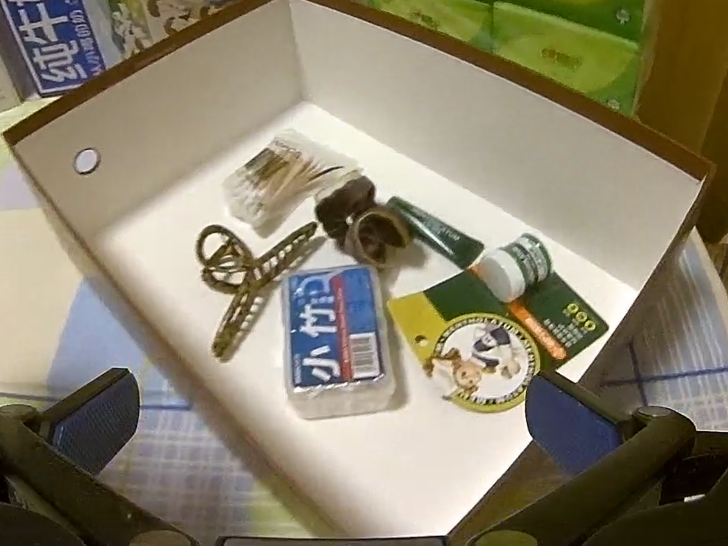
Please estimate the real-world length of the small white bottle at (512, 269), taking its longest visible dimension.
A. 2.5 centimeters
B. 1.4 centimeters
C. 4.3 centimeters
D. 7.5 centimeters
C. 4.3 centimeters
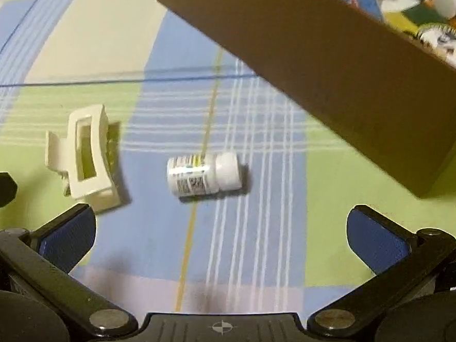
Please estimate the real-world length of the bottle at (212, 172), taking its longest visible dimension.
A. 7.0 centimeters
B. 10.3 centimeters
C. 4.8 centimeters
C. 4.8 centimeters
